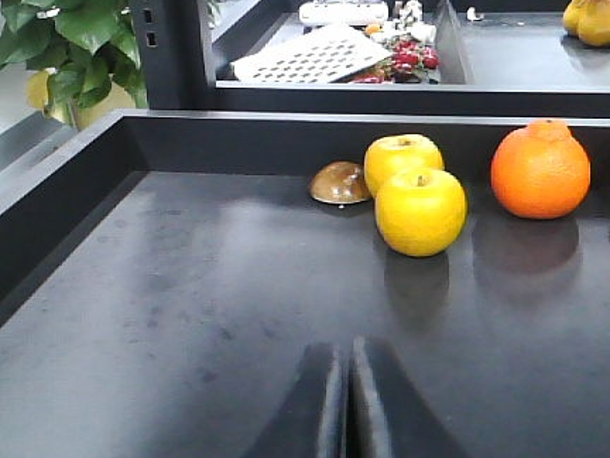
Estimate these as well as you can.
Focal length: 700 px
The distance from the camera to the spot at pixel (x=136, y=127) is 0.826m.
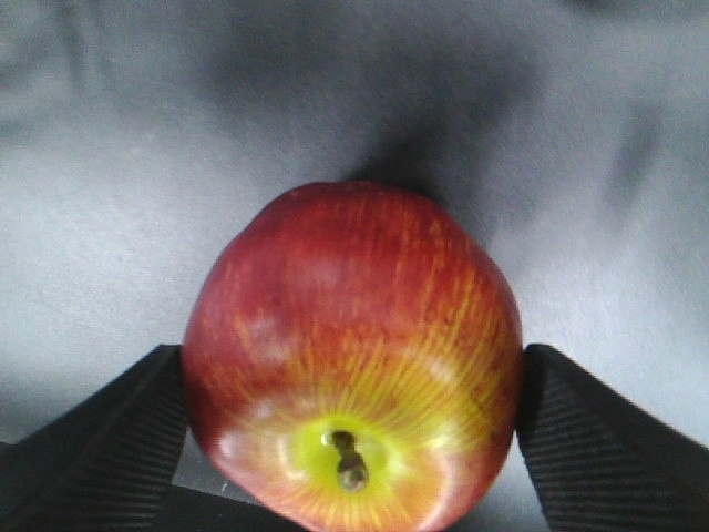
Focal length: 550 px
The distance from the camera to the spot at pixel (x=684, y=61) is 0.134m.
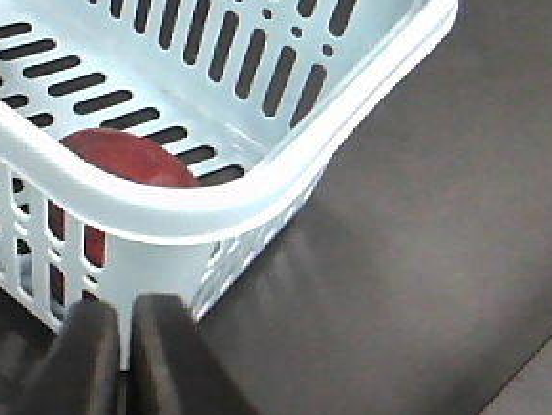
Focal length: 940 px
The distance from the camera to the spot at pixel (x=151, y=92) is 0.485m.
